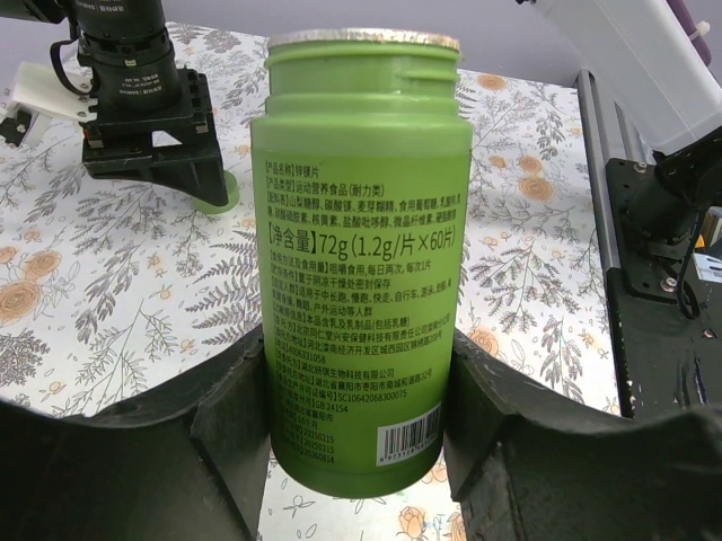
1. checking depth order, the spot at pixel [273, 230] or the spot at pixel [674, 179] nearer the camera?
spot at pixel [273, 230]
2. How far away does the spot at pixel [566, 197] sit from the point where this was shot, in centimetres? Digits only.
49.7
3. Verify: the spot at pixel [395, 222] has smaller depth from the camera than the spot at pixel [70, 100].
Yep
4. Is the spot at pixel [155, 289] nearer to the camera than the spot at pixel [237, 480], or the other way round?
spot at pixel [237, 480]
